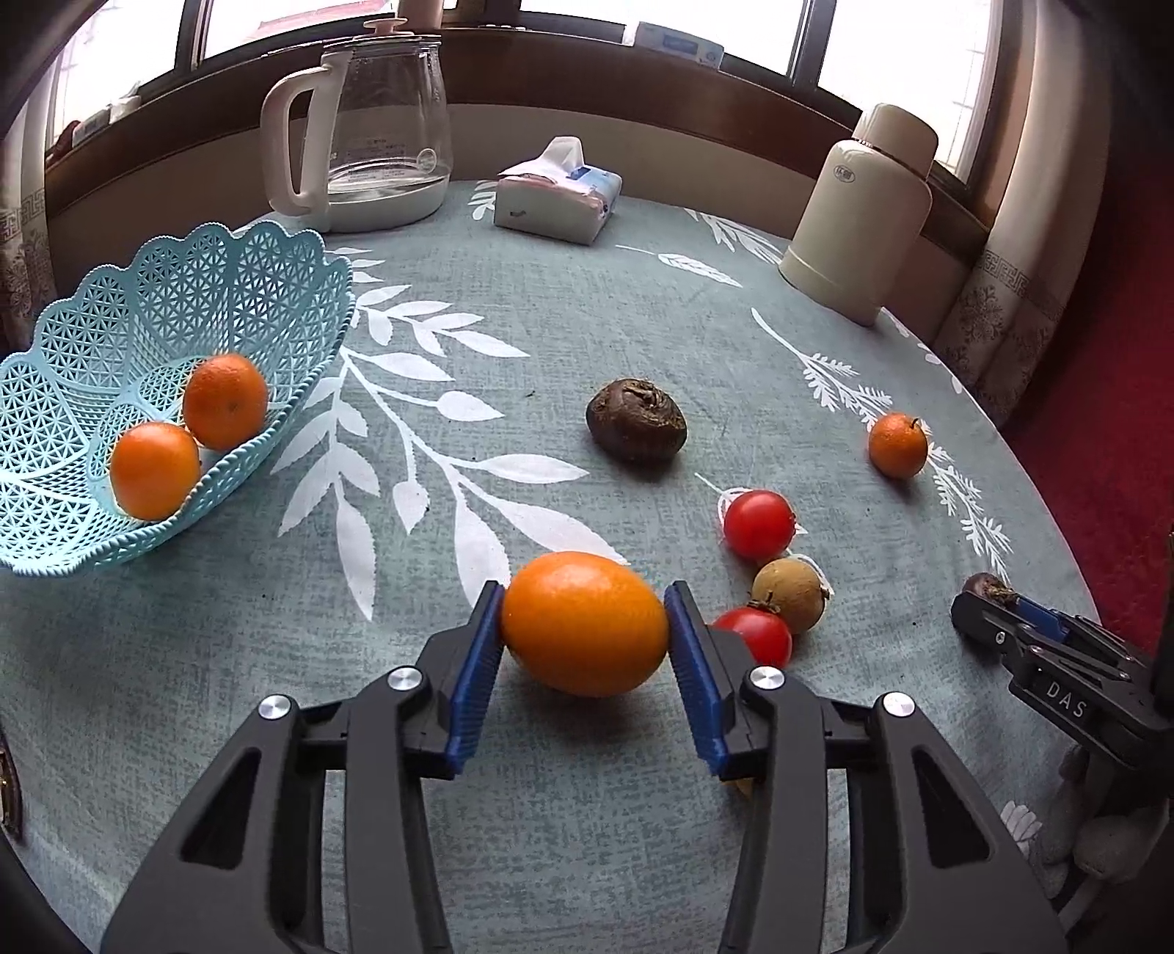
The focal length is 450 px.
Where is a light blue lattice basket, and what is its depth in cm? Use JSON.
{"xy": [303, 299], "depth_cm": 17.7}
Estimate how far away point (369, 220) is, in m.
0.315
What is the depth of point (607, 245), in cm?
35.2
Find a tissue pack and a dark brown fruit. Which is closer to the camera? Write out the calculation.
Tissue pack: at (556, 197), depth ≈ 31.8 cm
Dark brown fruit: at (633, 419), depth ≈ 17.9 cm
Compare the depths: 17.9 < 31.8
Closer to the camera: dark brown fruit
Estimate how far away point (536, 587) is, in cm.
10.4
